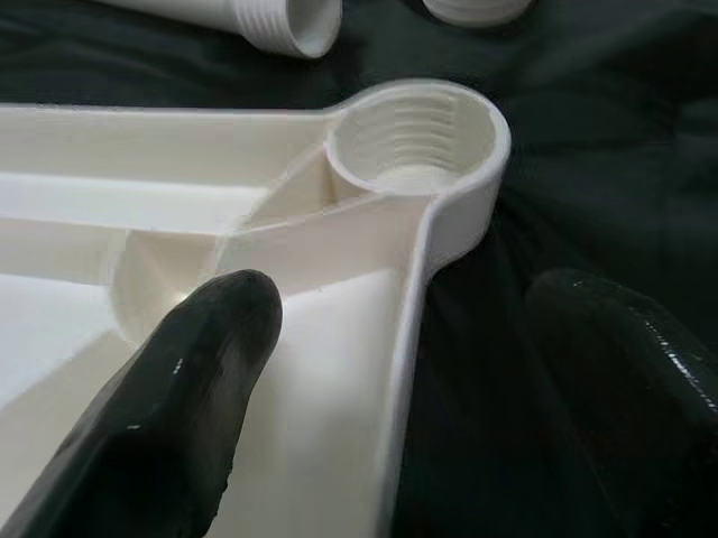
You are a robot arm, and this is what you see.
[INFO] distance the spot at pixel (646, 263) to the spot at pixel (51, 314) (inches): 7.8
[INFO] extra camera distance the spot at pixel (615, 265) compared to the spot at pixel (511, 480) (inches): 1.5
[INFO] the spot at pixel (51, 314)/the spot at pixel (632, 387) closer to camera: spot at pixel (632, 387)
[INFO] depth of the spot at pixel (585, 150) (inches): 7.2
[INFO] real distance the spot at pixel (487, 296) to the spot at pixel (511, 480) (inches): 2.2
